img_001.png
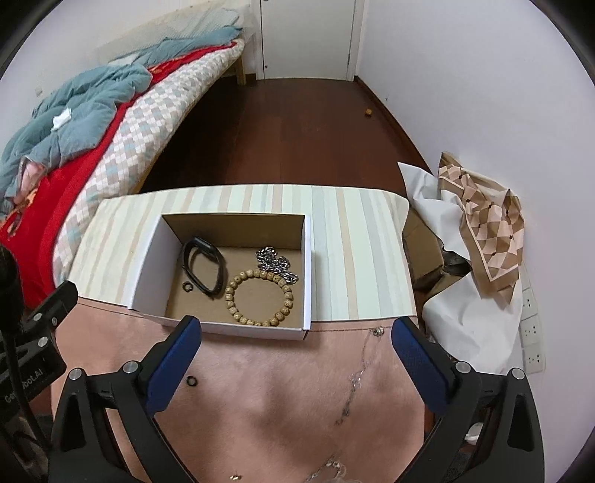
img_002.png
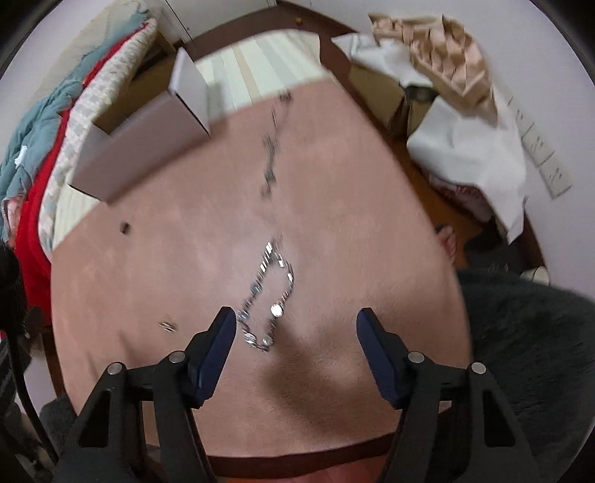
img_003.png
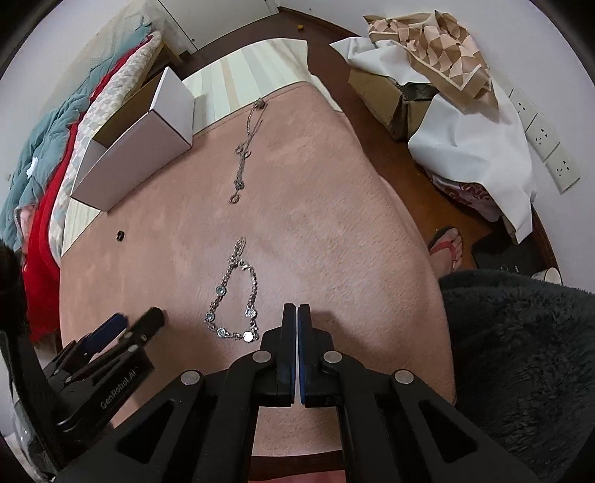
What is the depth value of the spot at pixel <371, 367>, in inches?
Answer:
It's roughly 5 inches from the lens.
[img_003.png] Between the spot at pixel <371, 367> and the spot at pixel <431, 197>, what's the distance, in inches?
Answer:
Best guess: 23 inches.
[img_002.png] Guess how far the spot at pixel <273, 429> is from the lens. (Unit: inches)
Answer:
Somewhere near 5 inches.
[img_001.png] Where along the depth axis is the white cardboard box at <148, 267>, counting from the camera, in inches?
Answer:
It's about 9 inches away.
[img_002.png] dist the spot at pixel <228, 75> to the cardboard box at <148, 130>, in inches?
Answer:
I get 6 inches.
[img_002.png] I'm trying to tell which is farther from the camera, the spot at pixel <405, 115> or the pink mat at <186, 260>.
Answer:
That would be the spot at pixel <405, 115>.
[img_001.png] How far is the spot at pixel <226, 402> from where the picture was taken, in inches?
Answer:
Estimated at 8 inches.
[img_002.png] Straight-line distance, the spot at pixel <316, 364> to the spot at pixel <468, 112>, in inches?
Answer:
My estimate is 25 inches.
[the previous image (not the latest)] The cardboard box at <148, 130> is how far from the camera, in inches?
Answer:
Its depth is about 6 inches.
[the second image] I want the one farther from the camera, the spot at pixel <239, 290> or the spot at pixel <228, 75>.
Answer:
The more distant is the spot at pixel <228, 75>.
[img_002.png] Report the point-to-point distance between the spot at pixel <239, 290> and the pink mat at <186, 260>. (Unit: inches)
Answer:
Approximately 2 inches.
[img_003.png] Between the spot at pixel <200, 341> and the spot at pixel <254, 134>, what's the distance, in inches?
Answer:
About 7 inches, straight-line.
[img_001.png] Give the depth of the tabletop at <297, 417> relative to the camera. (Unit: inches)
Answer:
Depth: 8 inches.
